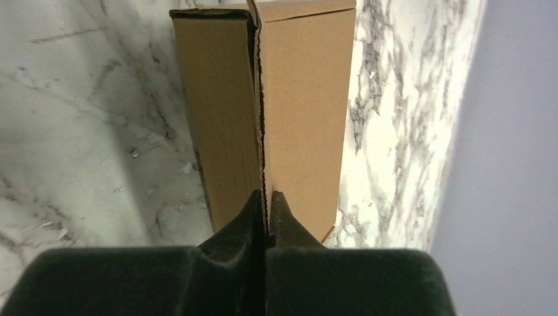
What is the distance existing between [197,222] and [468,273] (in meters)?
0.734

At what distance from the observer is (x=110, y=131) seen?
6.17 inches

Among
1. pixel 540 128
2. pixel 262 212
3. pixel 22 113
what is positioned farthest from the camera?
pixel 540 128

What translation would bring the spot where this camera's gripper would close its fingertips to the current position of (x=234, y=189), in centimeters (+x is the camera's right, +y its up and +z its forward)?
(-2.1, 0.2, 1.3)

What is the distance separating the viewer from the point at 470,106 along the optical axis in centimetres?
55.2

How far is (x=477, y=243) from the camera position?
64.1 cm

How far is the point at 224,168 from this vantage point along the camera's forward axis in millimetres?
161

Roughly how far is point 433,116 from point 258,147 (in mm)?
429

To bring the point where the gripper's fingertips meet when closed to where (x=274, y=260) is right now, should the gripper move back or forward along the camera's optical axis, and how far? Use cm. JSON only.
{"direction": "back", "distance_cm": 11.6}

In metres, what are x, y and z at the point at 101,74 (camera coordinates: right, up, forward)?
(-0.092, 0.044, 0.146)

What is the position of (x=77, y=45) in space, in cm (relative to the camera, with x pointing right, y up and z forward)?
(-9.8, 5.5, 13.6)

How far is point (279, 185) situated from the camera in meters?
0.148

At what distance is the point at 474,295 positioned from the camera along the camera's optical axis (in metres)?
0.692

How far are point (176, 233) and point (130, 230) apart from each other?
0.105ft

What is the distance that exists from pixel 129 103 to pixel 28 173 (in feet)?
0.192

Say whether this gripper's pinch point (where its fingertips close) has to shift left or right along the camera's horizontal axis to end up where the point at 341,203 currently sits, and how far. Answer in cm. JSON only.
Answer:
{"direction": "right", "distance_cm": 7.9}

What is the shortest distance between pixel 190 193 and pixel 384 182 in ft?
0.990

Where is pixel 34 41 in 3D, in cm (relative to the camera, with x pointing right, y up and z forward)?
(-11.0, 5.2, 12.6)

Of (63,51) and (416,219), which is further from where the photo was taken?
(416,219)

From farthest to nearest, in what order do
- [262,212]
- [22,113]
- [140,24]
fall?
[140,24]
[22,113]
[262,212]

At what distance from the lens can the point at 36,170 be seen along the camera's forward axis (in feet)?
0.460

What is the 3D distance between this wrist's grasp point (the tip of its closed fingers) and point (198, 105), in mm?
61

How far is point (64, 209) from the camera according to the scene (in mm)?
153

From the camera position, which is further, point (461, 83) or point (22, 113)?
point (461, 83)

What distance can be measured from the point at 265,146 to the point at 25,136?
11.4cm

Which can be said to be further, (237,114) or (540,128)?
(540,128)

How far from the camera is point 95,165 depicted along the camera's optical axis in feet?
0.514
